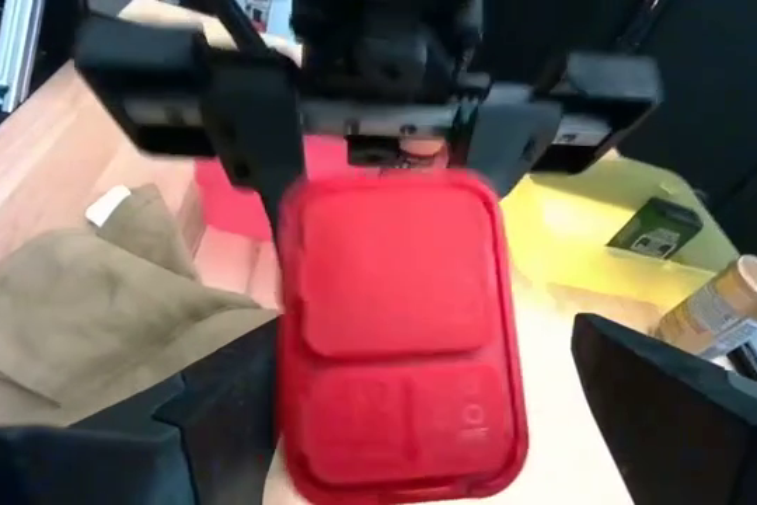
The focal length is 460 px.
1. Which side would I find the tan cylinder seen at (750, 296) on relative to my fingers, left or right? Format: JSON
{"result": "right"}
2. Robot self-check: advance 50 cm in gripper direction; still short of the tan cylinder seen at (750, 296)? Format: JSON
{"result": false}
